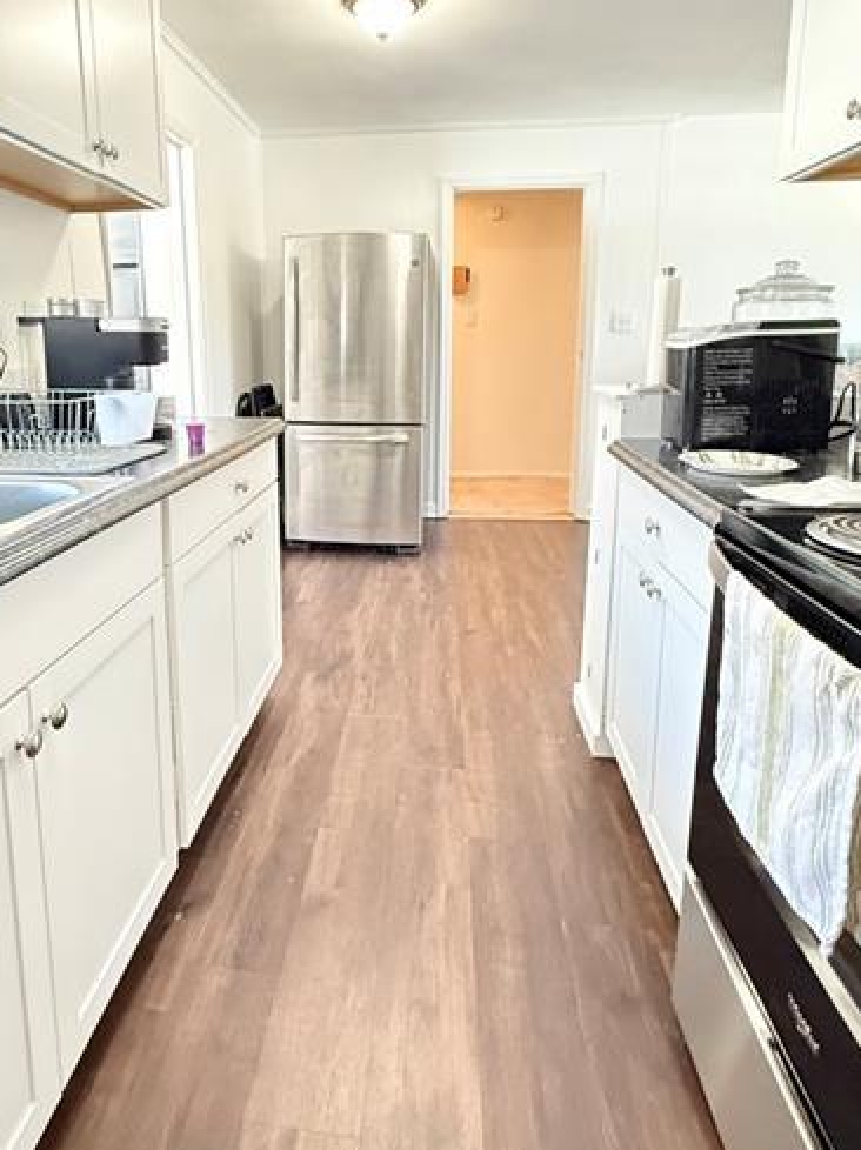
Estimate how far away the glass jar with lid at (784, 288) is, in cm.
202.1
